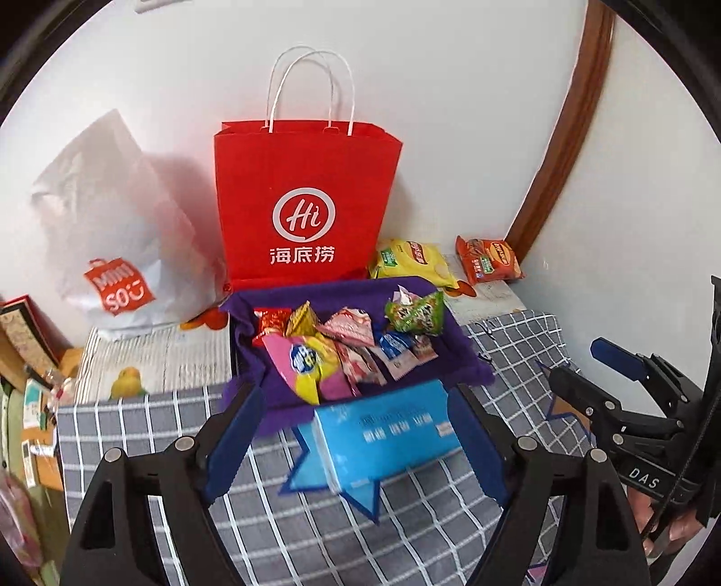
Work out which of the checked tablecloth at <450, 519> and the red paper bag at <306, 202> is closer to the camera.
the checked tablecloth
Could you work out the distance between the purple cloth at <450, 343> and the red paper bag at <306, 202> in centimetres?
29.2 cm
From the camera's point of view, is the orange chips bag at <489, 258> or the yellow chips bag at <412, 261> farther away?
the orange chips bag
